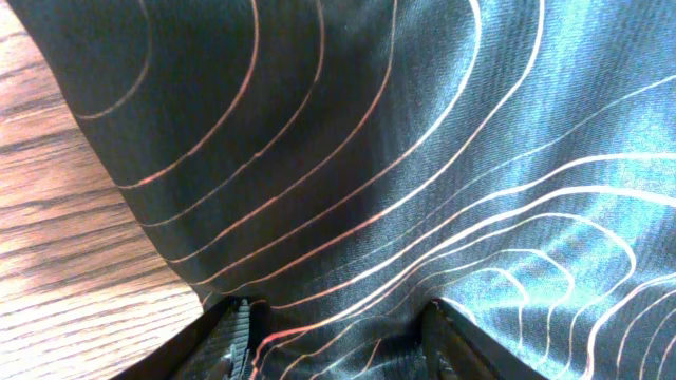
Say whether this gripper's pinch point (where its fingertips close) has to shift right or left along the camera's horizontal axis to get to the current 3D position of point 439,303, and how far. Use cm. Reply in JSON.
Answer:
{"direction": "right", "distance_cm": 2.7}

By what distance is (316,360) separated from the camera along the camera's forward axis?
9.6cm

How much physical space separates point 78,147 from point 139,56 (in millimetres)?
29

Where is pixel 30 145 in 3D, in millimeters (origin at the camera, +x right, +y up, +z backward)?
(-72, 11, -79)

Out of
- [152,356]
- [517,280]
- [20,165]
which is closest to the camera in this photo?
[152,356]

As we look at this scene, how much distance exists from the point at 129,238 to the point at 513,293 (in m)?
0.115

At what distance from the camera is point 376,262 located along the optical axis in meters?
0.090

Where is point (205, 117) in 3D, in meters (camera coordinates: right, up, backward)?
(-0.030, 0.016, -0.077)

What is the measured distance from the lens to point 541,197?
9.7cm

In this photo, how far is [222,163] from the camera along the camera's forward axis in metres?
0.081

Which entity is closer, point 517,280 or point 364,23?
point 364,23

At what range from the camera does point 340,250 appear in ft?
0.291

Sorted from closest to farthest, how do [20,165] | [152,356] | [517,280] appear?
[152,356] → [20,165] → [517,280]

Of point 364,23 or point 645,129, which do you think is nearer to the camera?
point 364,23

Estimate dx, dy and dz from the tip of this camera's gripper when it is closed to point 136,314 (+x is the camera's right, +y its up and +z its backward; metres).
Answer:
(-0.059, -0.003, -0.005)

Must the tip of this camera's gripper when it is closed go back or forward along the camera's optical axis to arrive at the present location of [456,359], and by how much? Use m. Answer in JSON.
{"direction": "back", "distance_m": 0.024}

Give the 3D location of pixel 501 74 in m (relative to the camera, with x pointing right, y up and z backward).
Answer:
(0.037, 0.027, -0.079)

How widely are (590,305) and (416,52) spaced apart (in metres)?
0.106

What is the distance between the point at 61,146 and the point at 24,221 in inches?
0.89

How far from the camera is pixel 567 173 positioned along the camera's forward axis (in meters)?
0.096

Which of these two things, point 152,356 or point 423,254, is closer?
point 152,356

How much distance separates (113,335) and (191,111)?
75 mm

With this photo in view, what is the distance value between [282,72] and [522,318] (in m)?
0.108

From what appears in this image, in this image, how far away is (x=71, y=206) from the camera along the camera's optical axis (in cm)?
8.6

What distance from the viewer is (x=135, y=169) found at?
80 millimetres

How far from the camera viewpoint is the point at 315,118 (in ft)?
0.257

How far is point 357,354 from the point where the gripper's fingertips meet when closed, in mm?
14
